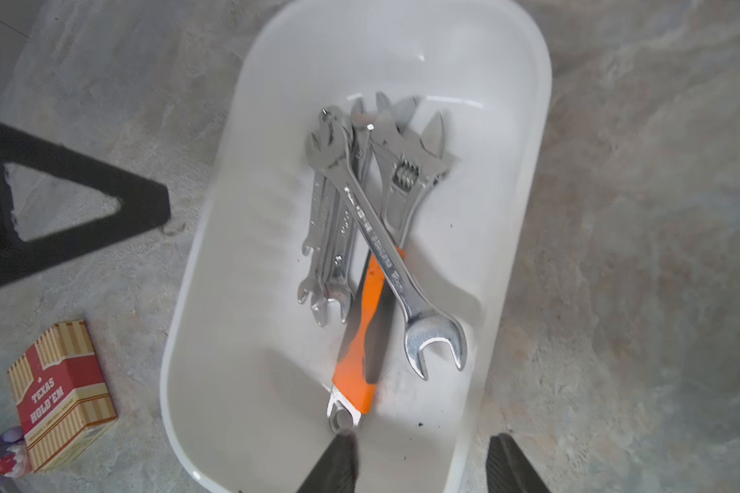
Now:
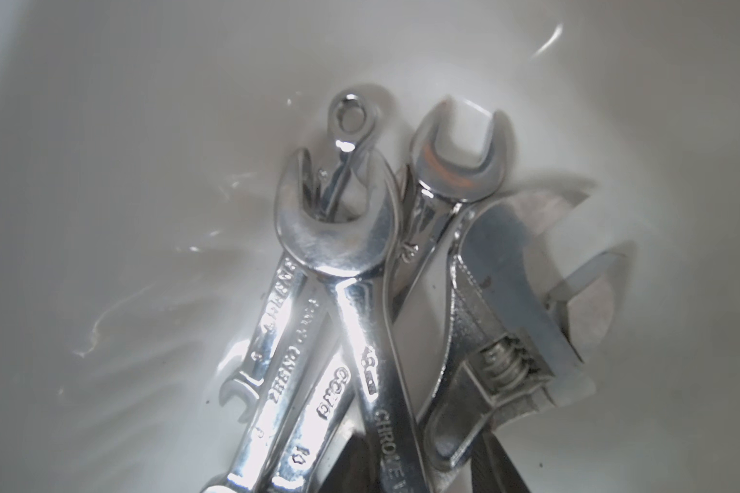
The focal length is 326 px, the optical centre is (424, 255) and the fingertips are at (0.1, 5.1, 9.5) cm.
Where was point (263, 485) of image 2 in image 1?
[326, 280]
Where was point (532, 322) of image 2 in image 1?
[407, 147]
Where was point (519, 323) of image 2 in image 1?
[402, 151]
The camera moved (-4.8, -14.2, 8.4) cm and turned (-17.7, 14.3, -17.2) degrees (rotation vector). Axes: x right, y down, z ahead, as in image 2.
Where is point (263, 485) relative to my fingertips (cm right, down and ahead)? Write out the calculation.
In image 1: (326, 280)
Lens distortion: small
Corrected for the turn = (326, 280) rotated by (17.7, -14.3, 17.2) degrees = (235, 126)
Shift in y = 126 - 485 = -359 px
Pixels from centre = 126 - 255 = -129 px
Depth = (focal length * move down - pixels from centre * move ahead) / shift = (326 * (-14.2) - (-129) * 8.4) / (-359) = (-4629.2 - (-1083.6)) / (-359) = -3545.6 / (-359) = 9.9 cm
Right of the camera ≈ -4.9 cm
Down from the camera ≈ 6.5 cm
Offset = (right, down, depth) - fingertips = (-4.9, 6.5, 9.9) - (0.1, 5.1, 9.5) = (-5.0, 1.4, 0.4) cm
Between the fingers? maybe
